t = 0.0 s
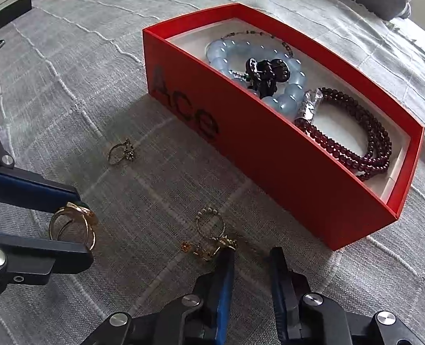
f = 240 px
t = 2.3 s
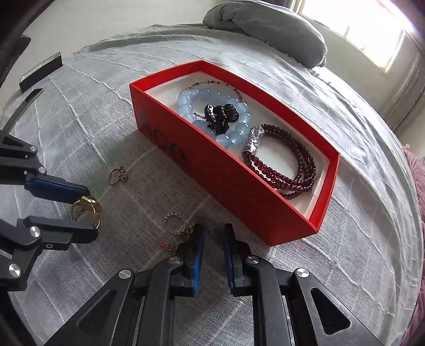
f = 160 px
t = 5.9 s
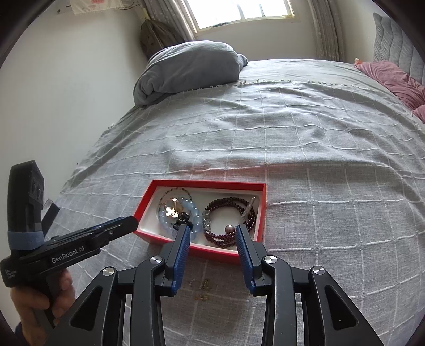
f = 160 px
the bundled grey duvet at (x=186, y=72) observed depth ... 23.9 in
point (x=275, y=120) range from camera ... 13.7 in
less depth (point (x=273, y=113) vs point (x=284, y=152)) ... point (x=284, y=152)
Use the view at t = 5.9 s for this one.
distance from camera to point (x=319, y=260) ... 6.2 in
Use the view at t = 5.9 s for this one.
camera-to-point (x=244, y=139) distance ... 13.5 in
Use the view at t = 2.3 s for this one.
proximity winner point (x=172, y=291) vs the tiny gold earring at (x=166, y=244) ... point (x=172, y=291)
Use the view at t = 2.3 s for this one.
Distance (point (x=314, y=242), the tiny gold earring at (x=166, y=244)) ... 5.2 in
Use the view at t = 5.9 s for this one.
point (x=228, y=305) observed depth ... 6.3 in
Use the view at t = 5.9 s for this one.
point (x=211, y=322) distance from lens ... 5.9 in
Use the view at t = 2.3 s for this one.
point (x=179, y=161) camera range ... 5.3 in
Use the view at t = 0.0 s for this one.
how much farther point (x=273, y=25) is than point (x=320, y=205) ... 2.0 in
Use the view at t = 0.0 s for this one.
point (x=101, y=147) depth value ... 6.0 in
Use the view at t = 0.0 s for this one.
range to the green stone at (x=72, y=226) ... 4.8 in
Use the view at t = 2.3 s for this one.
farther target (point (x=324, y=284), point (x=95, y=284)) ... point (x=324, y=284)
